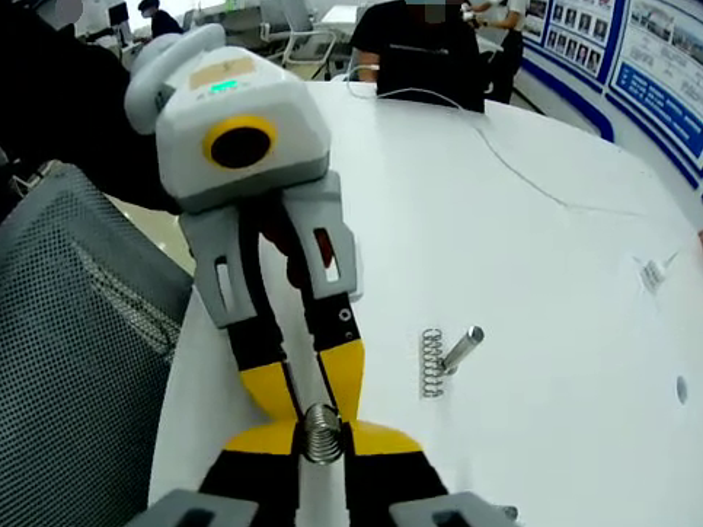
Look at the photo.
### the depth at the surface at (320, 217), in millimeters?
146 mm.

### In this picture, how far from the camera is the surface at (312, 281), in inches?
5.4 in.

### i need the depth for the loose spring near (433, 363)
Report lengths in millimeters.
224 mm.

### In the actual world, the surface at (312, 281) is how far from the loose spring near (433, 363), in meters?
0.137 m.

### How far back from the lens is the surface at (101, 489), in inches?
4.9 in.

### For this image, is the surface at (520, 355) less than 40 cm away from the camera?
Yes.

